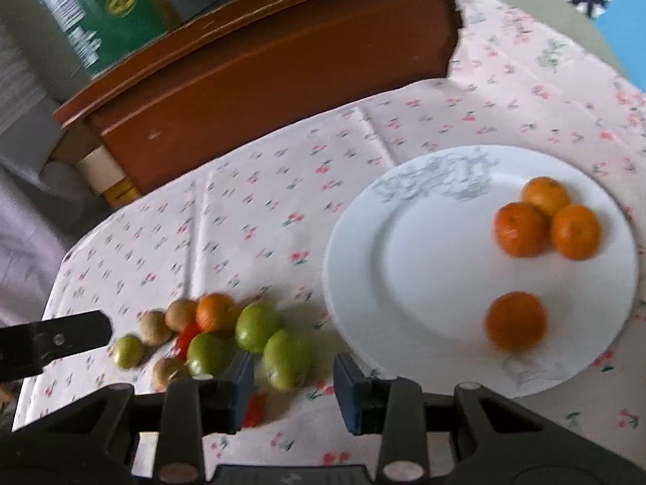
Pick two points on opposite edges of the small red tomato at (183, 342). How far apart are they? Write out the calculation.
True size ≈ 2.9 cm
Endpoints: (176, 357), (195, 322)
Size in pixels = sqrt((195 - 176)^2 + (357 - 322)^2) = 40 px
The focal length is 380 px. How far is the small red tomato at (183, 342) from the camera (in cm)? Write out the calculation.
Depth = focal length * true size / size in pixels = 380 * 2.9 / 40 = 27.6 cm
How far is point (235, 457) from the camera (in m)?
0.207
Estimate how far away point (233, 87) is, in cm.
39.3
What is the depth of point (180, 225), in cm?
39.7
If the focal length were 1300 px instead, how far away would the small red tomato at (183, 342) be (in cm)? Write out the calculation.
Depth = focal length * true size / size in pixels = 1300 * 2.9 / 40 = 94.2 cm
